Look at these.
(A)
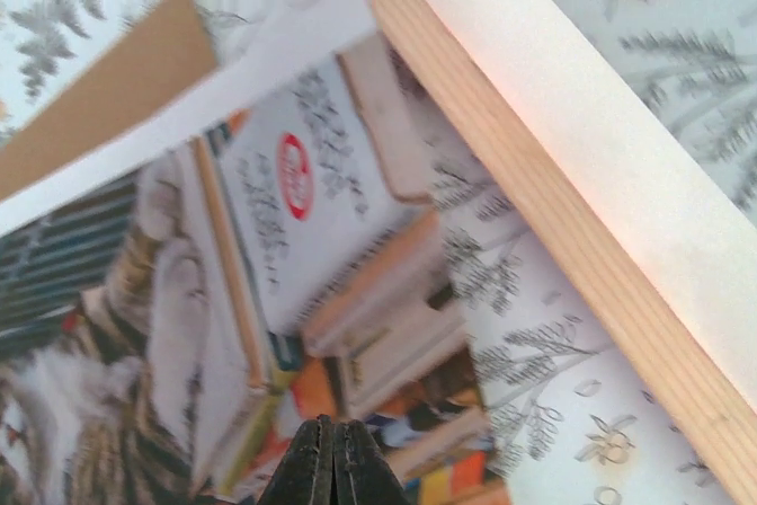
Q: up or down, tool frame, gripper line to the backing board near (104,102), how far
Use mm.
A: up: 47
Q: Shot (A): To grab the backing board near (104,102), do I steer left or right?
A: left
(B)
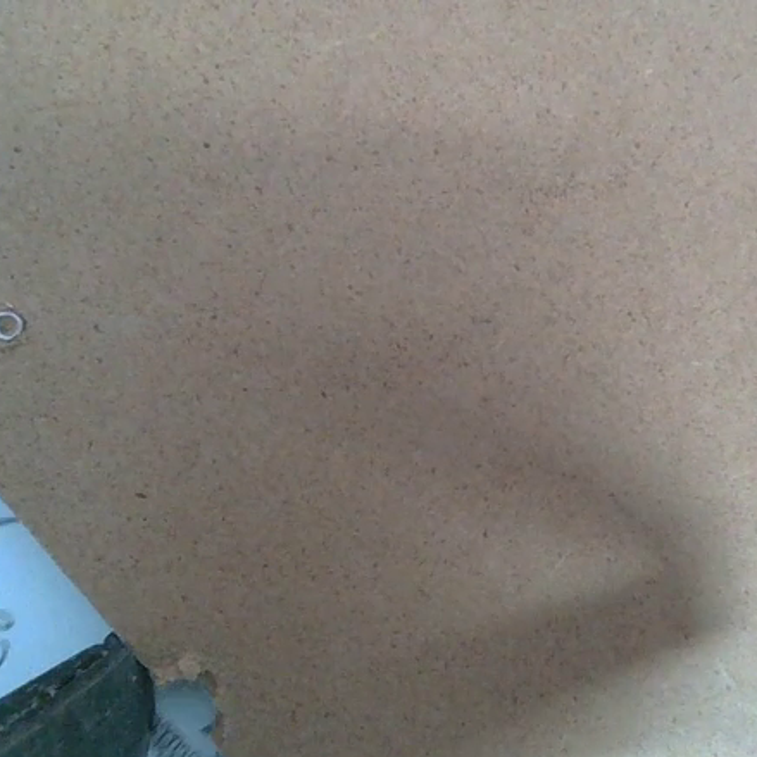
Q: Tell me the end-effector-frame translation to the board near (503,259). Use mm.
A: right: 4, then up: 46, then forward: 36
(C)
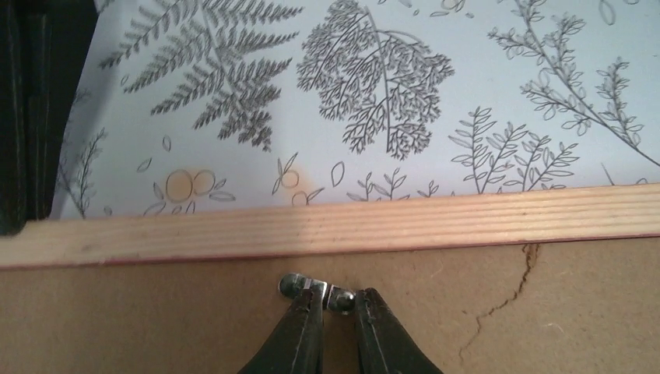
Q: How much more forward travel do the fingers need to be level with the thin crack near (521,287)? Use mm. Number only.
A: 7
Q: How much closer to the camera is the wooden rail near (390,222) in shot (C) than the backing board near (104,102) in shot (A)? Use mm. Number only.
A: 121
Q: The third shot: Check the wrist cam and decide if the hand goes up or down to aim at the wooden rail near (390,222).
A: up
